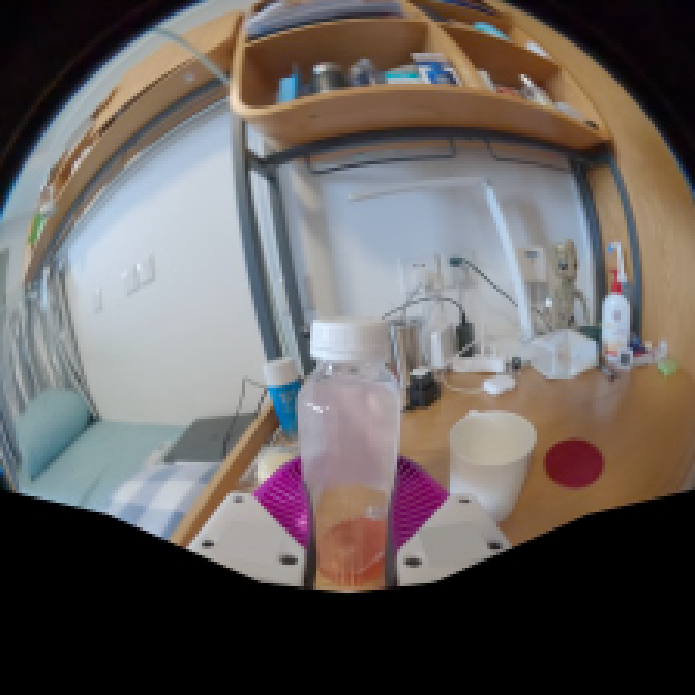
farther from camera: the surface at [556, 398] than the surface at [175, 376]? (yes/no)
no
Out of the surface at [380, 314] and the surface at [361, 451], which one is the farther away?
the surface at [380, 314]
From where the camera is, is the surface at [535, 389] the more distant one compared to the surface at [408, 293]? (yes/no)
no
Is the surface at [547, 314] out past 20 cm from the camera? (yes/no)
yes
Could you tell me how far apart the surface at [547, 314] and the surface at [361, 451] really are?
~58.9 cm
